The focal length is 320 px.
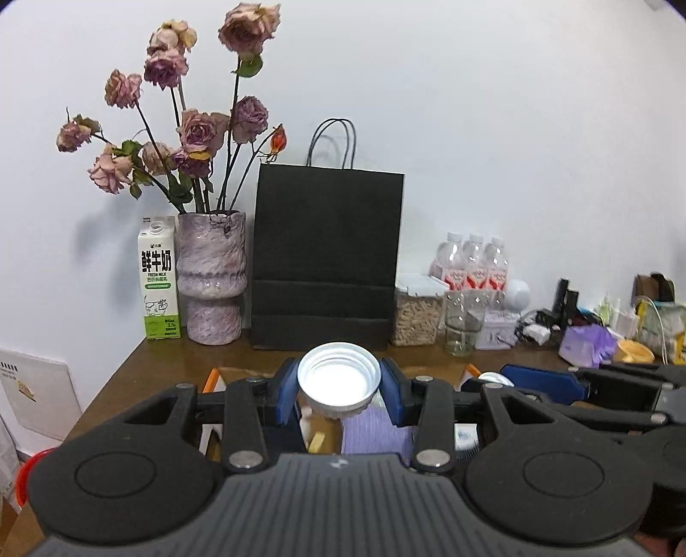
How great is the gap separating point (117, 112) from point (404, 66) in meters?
0.662

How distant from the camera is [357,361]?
0.147 metres

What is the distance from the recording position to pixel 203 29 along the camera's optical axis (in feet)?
1.619

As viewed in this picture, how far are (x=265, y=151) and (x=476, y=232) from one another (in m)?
0.512

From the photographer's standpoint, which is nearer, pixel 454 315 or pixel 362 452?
pixel 362 452

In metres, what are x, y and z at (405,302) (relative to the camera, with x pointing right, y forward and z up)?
(0.124, 0.607, -0.029)

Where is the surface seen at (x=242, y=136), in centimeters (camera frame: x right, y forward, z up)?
(-14.9, 43.2, 22.8)

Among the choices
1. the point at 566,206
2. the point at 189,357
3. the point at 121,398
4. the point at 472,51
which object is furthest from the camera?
the point at 566,206

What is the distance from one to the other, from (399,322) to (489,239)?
32.7cm

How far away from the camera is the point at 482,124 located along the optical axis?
64.1 centimetres

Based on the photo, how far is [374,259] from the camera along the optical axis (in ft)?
1.874

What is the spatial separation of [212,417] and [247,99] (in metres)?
0.469

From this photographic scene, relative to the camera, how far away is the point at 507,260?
29.02 inches

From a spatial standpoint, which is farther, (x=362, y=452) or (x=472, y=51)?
(x=472, y=51)

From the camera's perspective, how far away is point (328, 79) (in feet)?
1.886

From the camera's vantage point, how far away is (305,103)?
584 mm

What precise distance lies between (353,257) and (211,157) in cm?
29.6

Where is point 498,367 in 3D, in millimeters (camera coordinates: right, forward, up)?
(306, 554, -156)

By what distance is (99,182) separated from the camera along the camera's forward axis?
0.353 meters

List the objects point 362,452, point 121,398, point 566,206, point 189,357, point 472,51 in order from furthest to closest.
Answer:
1. point 566,206
2. point 472,51
3. point 189,357
4. point 121,398
5. point 362,452

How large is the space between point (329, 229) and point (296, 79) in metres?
0.341

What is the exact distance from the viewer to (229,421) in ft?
0.242

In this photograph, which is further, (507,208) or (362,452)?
(507,208)
